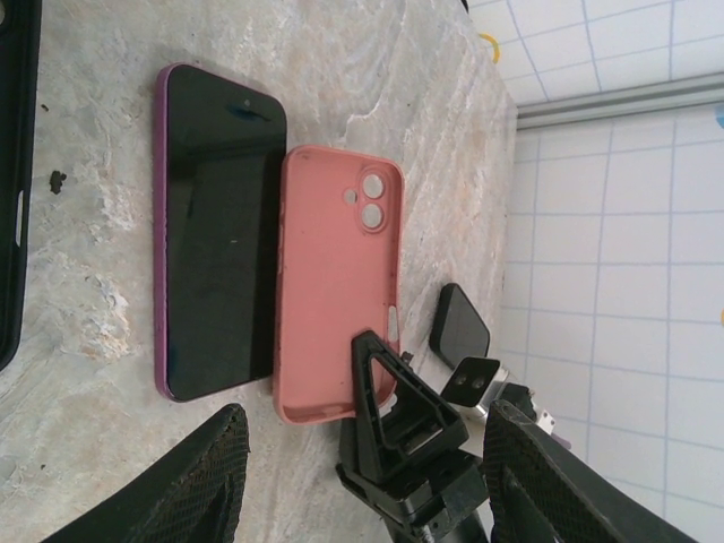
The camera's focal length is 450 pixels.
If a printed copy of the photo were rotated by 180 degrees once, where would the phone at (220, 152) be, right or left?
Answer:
right
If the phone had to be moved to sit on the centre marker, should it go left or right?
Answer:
right
